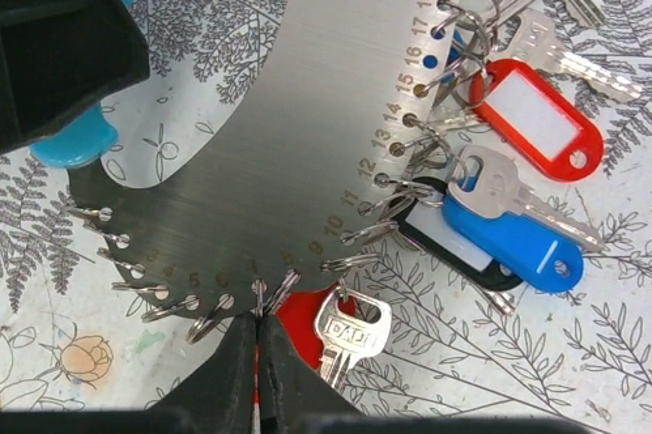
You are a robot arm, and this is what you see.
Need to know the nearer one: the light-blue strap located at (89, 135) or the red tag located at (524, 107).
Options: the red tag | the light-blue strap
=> the light-blue strap
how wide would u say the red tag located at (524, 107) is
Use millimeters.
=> 23 millimeters
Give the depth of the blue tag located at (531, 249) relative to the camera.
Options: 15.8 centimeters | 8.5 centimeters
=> 15.8 centimeters
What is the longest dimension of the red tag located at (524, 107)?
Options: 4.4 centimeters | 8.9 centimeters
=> 4.4 centimeters
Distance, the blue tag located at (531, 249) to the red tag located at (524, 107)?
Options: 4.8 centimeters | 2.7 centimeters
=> 4.8 centimeters
